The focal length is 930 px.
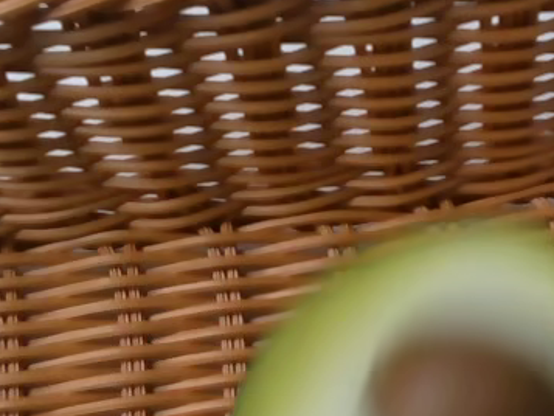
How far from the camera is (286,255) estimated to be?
0.674 feet

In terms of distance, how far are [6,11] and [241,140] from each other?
2.00 inches

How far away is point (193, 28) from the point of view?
0.17 meters

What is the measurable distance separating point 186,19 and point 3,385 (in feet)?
0.29

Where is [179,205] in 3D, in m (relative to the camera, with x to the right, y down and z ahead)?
(-0.021, 0.000, 0.203)

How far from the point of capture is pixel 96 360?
0.20 meters

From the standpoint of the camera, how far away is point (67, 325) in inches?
8.05

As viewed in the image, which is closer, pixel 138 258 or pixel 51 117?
pixel 51 117

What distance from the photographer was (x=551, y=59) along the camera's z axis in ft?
0.59

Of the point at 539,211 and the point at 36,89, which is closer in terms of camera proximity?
the point at 36,89

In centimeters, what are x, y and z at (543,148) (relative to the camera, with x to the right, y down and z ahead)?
(5.7, -1.3, 19.8)

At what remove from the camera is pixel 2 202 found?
0.656 feet

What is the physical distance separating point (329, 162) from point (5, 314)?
0.253 feet

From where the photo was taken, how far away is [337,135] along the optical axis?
191mm

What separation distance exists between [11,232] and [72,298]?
1.9 cm

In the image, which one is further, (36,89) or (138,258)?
(138,258)

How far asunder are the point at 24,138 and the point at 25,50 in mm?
22

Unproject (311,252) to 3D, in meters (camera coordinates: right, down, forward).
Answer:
(0.007, 0.010, 0.205)

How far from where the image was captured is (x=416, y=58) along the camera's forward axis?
17.4 centimetres

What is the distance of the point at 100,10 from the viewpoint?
162 mm

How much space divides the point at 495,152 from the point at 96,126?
8.2cm
